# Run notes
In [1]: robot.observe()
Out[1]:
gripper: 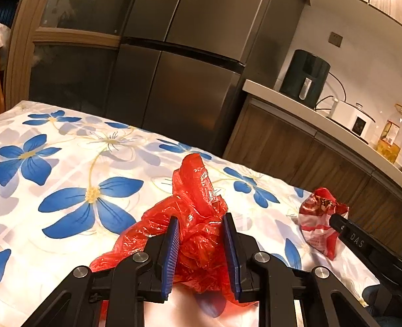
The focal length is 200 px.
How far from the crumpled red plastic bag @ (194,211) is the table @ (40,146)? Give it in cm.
Straight line: 22.3 cm.
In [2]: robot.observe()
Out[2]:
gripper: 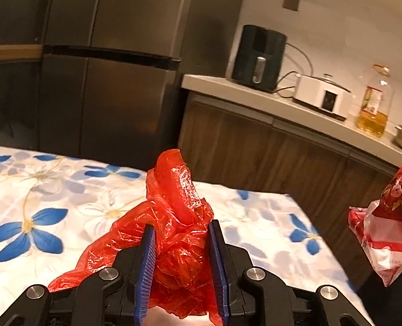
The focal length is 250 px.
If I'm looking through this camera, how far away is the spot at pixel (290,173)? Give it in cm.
81.3 cm, roughly.
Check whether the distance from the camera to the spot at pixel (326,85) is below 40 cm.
no
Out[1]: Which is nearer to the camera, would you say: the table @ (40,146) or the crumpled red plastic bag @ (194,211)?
The crumpled red plastic bag is closest.
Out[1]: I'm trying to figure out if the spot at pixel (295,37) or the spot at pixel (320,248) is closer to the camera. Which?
The spot at pixel (320,248) is in front.
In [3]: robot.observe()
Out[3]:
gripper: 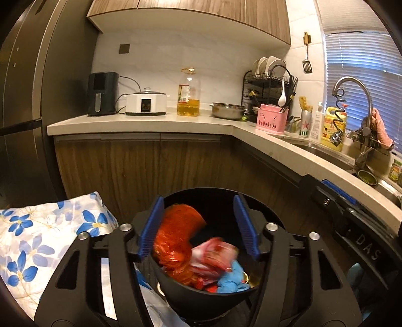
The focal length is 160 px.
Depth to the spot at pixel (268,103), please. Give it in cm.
It's about 92.9 cm away.
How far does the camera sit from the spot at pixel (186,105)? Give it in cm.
95.8 cm, roughly.
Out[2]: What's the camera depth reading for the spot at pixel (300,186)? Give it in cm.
Close to 81.3 cm.
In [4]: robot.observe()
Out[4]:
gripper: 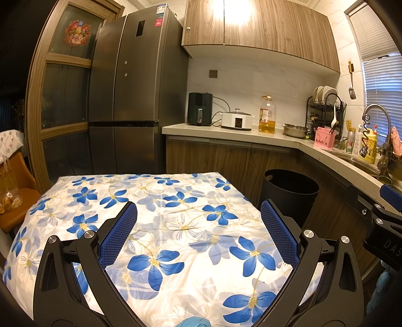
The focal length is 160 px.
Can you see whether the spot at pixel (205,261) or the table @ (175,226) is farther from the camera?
The table @ (175,226) is further away.
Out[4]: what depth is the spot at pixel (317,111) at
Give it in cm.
122.2 cm or so.
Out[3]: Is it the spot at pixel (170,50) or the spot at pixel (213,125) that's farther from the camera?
The spot at pixel (170,50) is farther.
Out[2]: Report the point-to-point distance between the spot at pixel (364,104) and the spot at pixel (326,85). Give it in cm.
Around 26.7 cm.
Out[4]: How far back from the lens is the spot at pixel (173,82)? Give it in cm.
It's about 112.3 cm away.
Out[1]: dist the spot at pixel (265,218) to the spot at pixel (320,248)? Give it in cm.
Roughly 8.7 cm.
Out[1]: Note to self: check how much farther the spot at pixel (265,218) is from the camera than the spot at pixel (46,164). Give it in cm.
My estimate is 5.8 cm.
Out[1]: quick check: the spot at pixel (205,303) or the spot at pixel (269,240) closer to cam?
The spot at pixel (205,303) is closest.
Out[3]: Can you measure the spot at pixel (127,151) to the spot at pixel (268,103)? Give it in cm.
Roughly 91.6 cm.
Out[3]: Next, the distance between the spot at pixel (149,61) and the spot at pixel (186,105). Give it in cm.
Roughly 51.6 cm in a straight line.
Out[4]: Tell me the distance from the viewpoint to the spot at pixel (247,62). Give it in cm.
Approximately 128.3 cm.
